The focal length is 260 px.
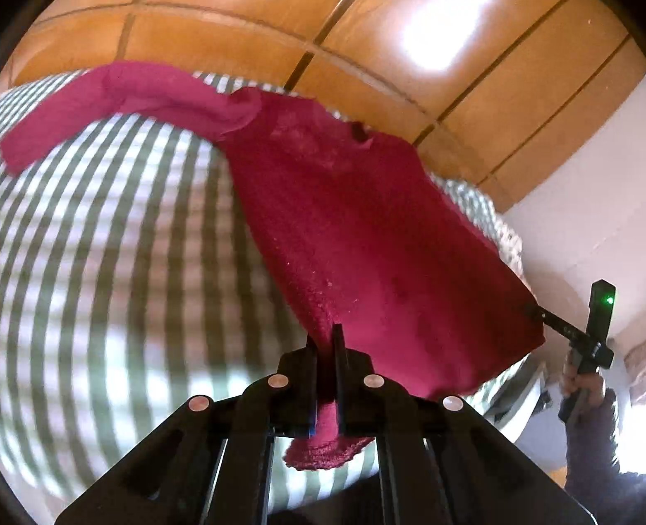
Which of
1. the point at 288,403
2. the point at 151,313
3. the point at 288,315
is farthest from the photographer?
the point at 288,315

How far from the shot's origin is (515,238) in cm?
87.2

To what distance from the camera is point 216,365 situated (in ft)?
0.53

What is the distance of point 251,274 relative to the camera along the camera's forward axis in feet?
0.72

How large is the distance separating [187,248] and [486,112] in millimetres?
835

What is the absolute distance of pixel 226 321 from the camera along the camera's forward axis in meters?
0.18

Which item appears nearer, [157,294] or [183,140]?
[157,294]

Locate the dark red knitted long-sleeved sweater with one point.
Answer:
(367, 241)

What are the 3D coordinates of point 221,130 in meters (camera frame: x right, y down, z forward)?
(-0.126, -0.165, 0.273)

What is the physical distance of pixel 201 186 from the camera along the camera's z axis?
23.5 cm

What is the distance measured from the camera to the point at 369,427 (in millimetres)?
63

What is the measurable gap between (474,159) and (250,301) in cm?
89.3

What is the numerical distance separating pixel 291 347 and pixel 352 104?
55.7 centimetres

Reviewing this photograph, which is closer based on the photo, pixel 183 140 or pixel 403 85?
pixel 183 140

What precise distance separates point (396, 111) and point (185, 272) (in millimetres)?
620

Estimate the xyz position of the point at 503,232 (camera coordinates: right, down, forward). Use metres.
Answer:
(0.732, -0.130, 0.849)

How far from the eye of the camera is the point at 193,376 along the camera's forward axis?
0.484ft

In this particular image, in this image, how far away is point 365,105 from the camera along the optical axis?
0.53 meters
